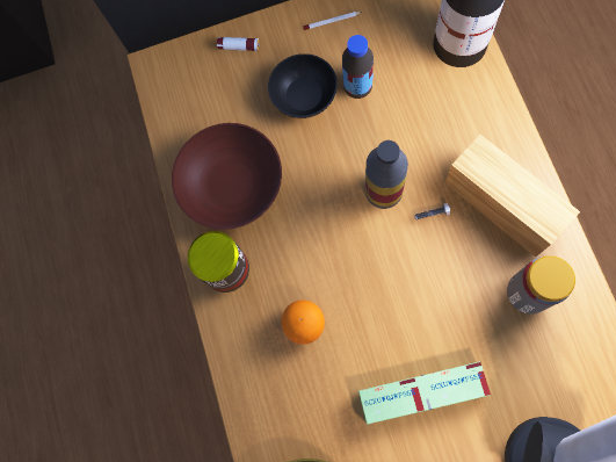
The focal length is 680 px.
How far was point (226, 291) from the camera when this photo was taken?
41.47 inches

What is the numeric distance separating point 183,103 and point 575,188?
3.353 ft

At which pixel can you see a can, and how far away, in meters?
(218, 261), 0.962 meters

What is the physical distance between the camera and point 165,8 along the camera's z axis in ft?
3.848

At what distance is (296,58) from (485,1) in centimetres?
32.0

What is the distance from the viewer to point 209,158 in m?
1.107

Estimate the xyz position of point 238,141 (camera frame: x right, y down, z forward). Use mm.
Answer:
(-114, -147, 1099)

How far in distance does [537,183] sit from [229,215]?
0.465m

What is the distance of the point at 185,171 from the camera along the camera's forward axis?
1.087m

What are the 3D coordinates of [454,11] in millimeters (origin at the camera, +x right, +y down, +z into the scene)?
(211, -318, 978)

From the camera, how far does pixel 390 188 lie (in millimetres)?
971

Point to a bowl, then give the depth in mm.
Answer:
(226, 175), 1104 mm

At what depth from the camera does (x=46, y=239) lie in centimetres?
175.2

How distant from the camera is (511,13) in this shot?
1804 mm

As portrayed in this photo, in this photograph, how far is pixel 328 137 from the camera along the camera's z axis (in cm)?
111.0
